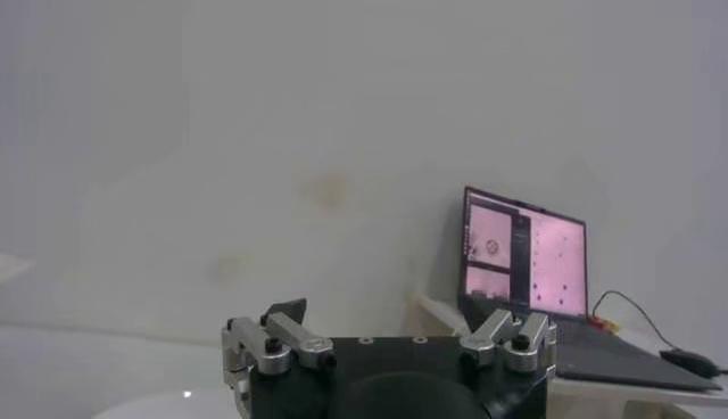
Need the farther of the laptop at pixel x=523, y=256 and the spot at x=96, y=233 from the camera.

laptop at pixel x=523, y=256

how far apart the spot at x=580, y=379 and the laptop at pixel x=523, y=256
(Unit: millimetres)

343

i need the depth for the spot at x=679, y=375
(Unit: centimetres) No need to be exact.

58

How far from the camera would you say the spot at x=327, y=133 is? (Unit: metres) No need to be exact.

0.72

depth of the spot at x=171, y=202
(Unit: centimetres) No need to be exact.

64

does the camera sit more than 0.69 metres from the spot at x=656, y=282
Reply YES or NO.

YES

